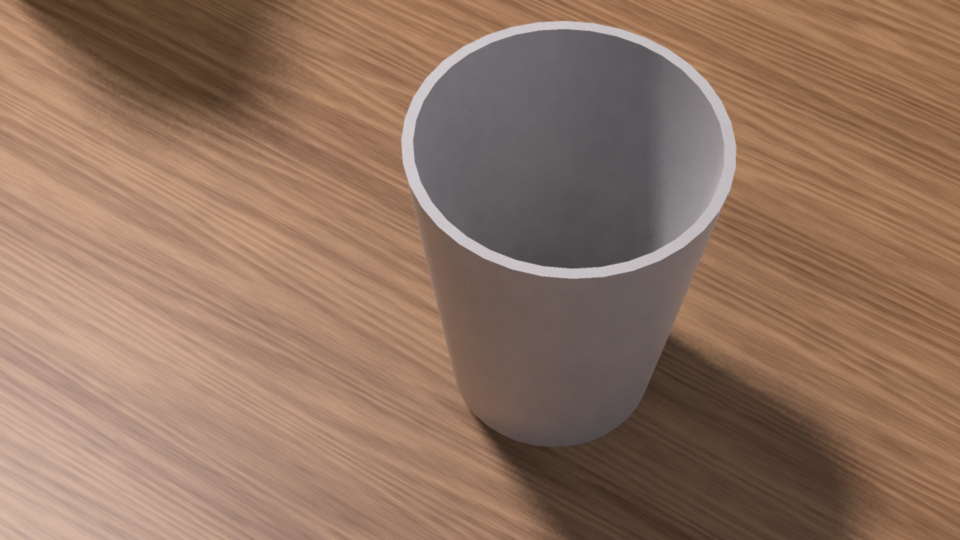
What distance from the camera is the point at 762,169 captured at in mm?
571

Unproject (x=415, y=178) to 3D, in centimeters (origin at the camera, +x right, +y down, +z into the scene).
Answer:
(-1.6, -2.3, 43.5)

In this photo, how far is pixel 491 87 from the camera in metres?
0.473

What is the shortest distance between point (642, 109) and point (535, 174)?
43mm

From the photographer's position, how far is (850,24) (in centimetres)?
61.0

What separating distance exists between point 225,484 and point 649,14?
0.762 feet

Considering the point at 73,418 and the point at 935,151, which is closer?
the point at 73,418

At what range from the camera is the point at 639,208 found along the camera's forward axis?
1.641 feet

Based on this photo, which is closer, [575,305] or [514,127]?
[575,305]

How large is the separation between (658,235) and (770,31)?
5.63 inches

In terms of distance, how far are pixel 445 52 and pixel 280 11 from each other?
0.062 meters

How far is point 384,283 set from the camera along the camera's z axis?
0.542 meters

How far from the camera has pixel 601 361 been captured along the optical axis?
1.511 ft

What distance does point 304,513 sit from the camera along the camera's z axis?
0.495 m

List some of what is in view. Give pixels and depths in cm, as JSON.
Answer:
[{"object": "cup", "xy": [565, 193], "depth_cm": 51.0}]

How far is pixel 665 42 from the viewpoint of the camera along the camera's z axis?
60.4 centimetres

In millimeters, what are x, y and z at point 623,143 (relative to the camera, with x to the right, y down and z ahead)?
(41, -36, 489)

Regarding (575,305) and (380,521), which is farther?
(380,521)
